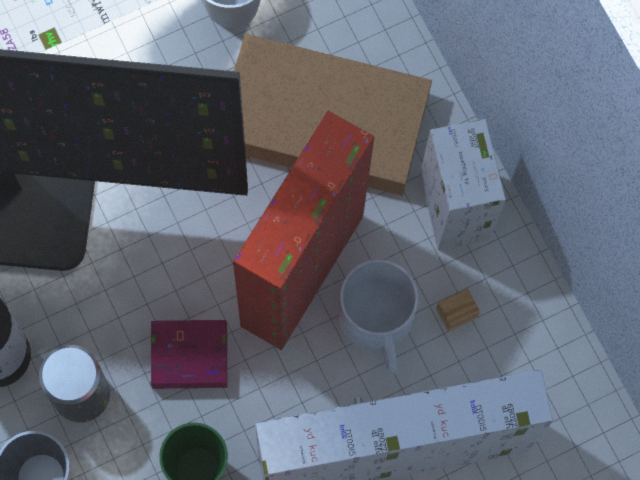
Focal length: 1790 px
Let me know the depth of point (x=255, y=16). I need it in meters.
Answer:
2.18 meters
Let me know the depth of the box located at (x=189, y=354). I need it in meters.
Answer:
2.04 meters
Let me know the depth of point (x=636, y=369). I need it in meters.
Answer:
1.99 meters
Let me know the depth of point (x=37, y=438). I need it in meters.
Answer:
1.98 meters
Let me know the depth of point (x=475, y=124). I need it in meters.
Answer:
1.98 meters
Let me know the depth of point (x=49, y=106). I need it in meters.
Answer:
1.78 meters
